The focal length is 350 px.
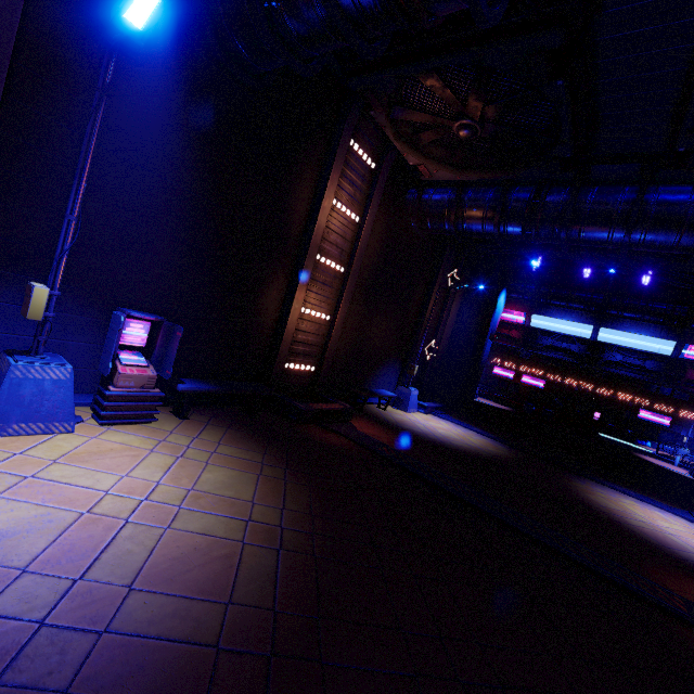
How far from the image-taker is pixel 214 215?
25.7ft

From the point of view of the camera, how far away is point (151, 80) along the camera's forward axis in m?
6.29

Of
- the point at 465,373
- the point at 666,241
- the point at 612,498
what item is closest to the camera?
the point at 666,241

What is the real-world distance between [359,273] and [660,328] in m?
25.7

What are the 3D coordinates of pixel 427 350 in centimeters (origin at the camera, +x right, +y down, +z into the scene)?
(430, 20, 1847)

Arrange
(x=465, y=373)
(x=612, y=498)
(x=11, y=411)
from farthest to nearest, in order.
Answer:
(x=465, y=373) → (x=612, y=498) → (x=11, y=411)

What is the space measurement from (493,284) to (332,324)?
18300 millimetres

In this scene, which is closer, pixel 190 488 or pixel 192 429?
pixel 190 488

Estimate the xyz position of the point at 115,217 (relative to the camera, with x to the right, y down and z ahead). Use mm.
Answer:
(-4282, -2397, 6418)

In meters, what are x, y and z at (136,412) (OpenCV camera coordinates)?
(-3.79, 1.18, 6.24)

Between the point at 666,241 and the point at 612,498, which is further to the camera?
the point at 612,498

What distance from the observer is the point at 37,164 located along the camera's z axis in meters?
5.45

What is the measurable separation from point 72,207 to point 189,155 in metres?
2.85

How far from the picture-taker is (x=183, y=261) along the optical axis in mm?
7590

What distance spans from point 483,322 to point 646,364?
13.1 metres

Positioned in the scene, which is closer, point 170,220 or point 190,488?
point 190,488

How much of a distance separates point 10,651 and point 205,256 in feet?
22.9

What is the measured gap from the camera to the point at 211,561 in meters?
3.72

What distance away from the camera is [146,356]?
22.3ft

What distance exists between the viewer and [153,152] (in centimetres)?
661

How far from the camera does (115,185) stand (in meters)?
6.29

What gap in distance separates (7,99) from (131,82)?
1.87 metres

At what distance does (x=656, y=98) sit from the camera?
7.30m
